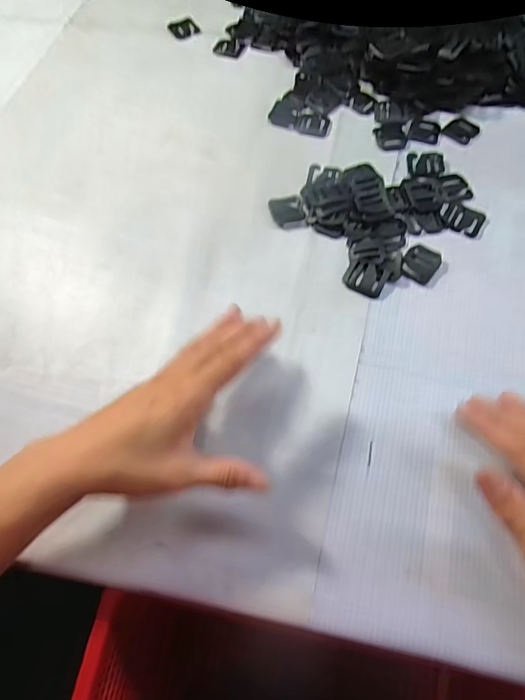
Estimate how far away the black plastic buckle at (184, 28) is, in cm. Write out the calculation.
Edge pixels: (170, 33), (197, 24)
True size ≈ 3.5 cm
Apparent size = √((197 - 170)² + (33 - 24)²) = 28 px
Focal length ≈ 450 px
Depth = focal length × true size / apparent size = 450 × 3.5 / 28 = 56.2 cm
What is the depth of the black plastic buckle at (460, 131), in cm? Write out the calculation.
Edge pixels: (446, 124), (475, 138)
True size ≈ 3.3 cm
Apparent size = √((475 - 446)² + (138 - 124)²) = 32 px
Depth = focal length × true size / apparent size = 450 × 3.3 / 32 = 46.4 cm
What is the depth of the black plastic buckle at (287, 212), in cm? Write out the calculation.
Edge pixels: (269, 212), (304, 206)
True size ≈ 3.3 cm
Apparent size = √((304 - 269)² + (212 - 206)²) = 36 px
Depth = focal length × true size / apparent size = 450 × 3.3 / 36 = 41.2 cm
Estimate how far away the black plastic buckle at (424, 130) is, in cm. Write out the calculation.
Edge pixels: (409, 128), (439, 134)
True size ≈ 3.2 cm
Apparent size = √((439 - 409)² + (134 - 128)²) = 31 px
Depth = focal length × true size / apparent size = 450 × 3.2 / 31 = 46.5 cm
